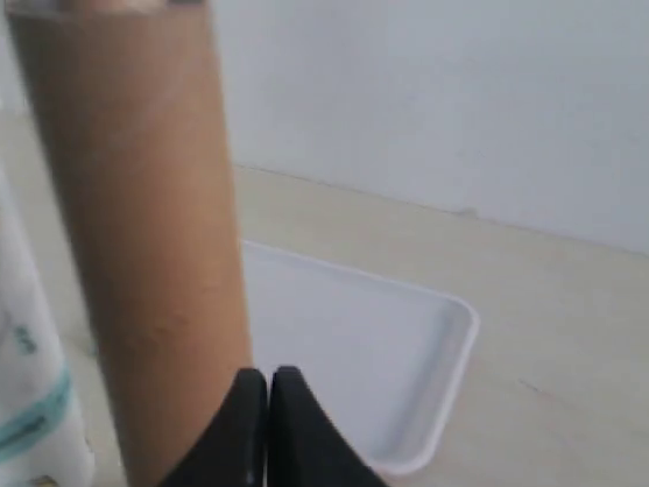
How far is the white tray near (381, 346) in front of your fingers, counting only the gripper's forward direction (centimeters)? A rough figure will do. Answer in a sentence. The forward offset of the white tray near (381, 346) from the gripper's fingertips along the gripper's pointing direction is 29 centimeters.
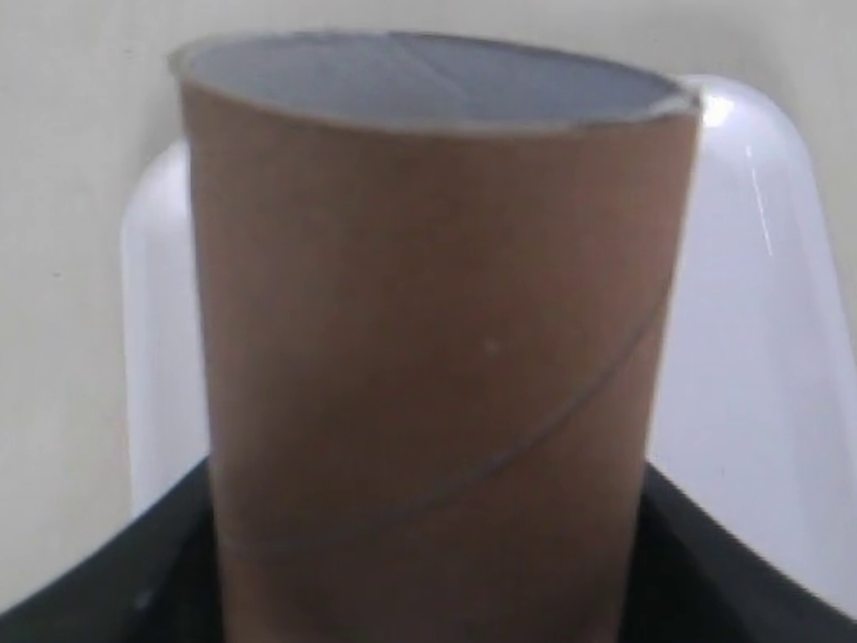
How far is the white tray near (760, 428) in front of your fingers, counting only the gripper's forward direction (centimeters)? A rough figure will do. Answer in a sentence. The forward offset of the white tray near (760, 428) from the gripper's fingertips along the gripper's pointing direction is 10 centimeters.
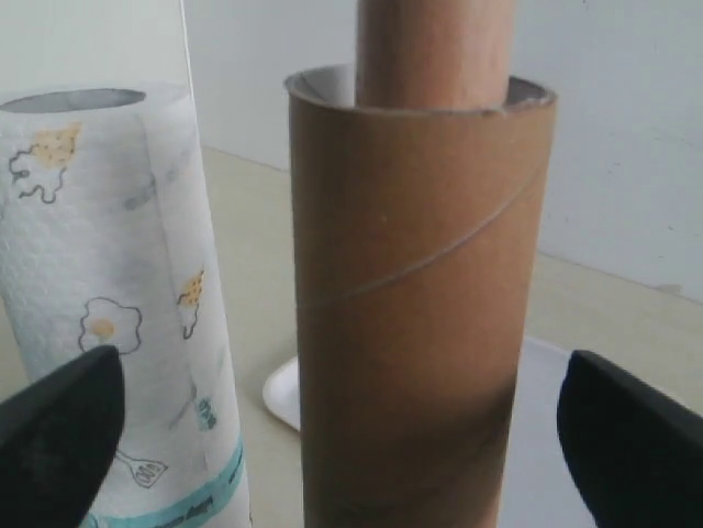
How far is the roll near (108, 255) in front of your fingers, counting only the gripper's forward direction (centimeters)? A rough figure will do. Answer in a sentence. The forward offset of the roll near (108, 255) from the gripper's fingertips along the gripper's pointing direction is 7 centimeters.
